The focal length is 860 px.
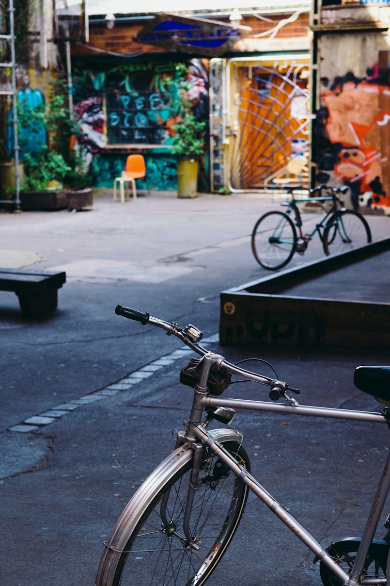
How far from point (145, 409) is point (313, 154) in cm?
1281

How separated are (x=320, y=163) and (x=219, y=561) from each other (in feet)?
49.5

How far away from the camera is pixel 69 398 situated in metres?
6.38

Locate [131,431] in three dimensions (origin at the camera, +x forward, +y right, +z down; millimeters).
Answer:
(5573, -412, 896)

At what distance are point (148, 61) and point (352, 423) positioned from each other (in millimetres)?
19101

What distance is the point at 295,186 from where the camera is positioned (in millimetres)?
11624

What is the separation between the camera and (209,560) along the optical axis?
3506 millimetres

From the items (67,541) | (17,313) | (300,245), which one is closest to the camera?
(67,541)

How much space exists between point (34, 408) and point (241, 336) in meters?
2.22

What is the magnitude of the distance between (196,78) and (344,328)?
16.4m

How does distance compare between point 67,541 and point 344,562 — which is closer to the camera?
point 344,562

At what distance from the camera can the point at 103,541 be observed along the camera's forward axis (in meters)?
3.98

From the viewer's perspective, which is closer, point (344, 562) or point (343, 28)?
point (344, 562)

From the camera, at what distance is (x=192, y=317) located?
349 inches

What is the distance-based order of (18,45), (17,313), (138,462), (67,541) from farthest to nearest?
1. (18,45)
2. (17,313)
3. (138,462)
4. (67,541)

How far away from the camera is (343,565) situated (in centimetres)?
309

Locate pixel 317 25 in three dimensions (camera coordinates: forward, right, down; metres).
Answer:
(17.44, 2.49, -5.41)

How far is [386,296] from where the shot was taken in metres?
8.69

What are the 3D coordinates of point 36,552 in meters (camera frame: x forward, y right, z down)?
(3.89, -0.72, 1.18)

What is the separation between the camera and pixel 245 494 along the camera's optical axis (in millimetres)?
3464

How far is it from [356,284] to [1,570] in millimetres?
6251

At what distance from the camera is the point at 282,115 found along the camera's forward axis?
74.2 ft

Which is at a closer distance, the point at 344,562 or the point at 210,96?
the point at 344,562
